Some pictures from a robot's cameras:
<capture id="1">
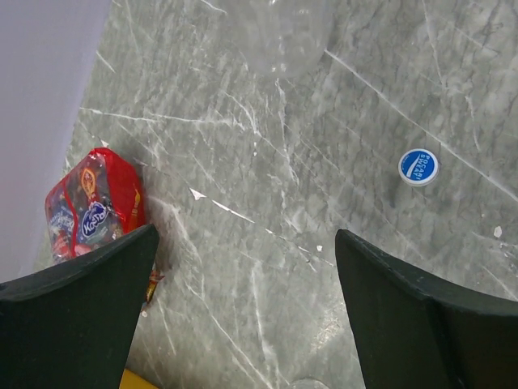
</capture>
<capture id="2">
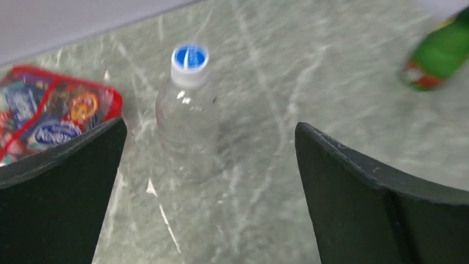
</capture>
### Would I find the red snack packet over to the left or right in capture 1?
left

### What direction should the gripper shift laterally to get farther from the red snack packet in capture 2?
right

